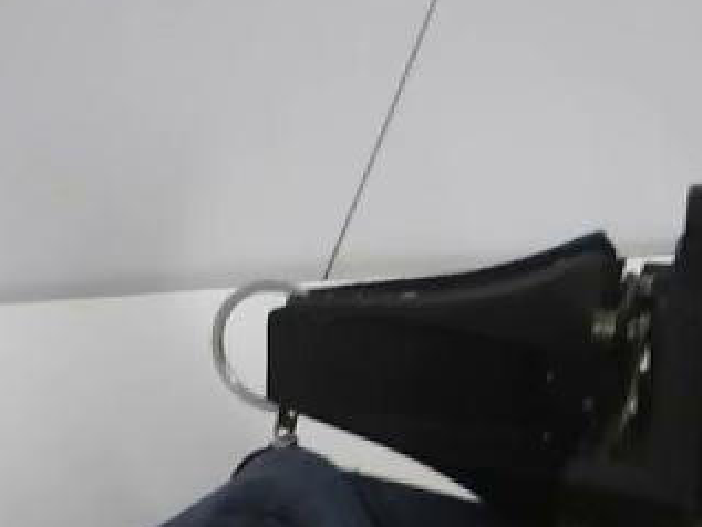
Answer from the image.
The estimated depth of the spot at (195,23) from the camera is 42 cm.
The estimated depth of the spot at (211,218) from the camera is 50 cm.
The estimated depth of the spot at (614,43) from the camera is 55 cm.
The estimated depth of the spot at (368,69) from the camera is 48 cm.
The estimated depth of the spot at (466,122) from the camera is 54 cm.
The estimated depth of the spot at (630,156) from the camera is 62 cm.
